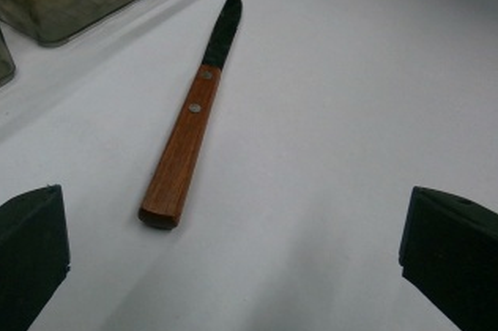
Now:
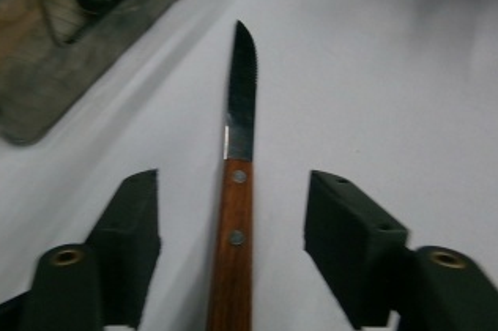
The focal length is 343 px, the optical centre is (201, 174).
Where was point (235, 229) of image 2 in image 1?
[195, 103]
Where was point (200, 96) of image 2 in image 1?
[191, 33]
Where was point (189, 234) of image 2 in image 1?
[162, 111]
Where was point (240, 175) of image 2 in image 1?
[207, 74]
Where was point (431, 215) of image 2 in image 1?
[363, 125]
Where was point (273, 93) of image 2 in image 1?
[250, 37]
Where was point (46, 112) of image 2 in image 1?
[68, 23]
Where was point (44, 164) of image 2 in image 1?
[61, 59]
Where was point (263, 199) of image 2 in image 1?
[226, 98]
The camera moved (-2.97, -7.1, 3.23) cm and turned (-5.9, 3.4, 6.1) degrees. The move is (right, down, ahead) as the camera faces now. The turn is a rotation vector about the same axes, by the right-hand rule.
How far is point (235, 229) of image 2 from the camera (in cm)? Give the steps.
Match in image 1: (195, 103)
Lens distortion: small
Without the rotation = (195, 103) rotated by (5.9, -3.4, -6.1) degrees = (164, 67)
Disparity in y = 67 - 229 = -162 px
Pixels from centre = 67 - 174 = -107 px
Depth = (focal length * move down - pixels from centre * move ahead) / disparity = (343 * (-7.1) - (-107) * 3.23) / (-162) = (-2435.3 - (-345.61)) / (-162) = -2089.69 / (-162) = 12.9 cm
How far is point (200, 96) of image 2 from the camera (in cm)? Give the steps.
Match in image 1: (191, 33)
Lens distortion: small
Without the rotation = (191, 33) rotated by (5.9, -3.4, -6.1) degrees = (152, -8)
Disparity in y = -8 - 96 = -104 px
Pixels from centre = -8 - 174 = -182 px
Depth = (focal length * move down - pixels from centre * move ahead) / disparity = (343 * (-7.1) - (-182) * 3.23) / (-104) = (-2435.3 - (-587.86)) / (-104) = -1847.44 / (-104) = 17.8 cm
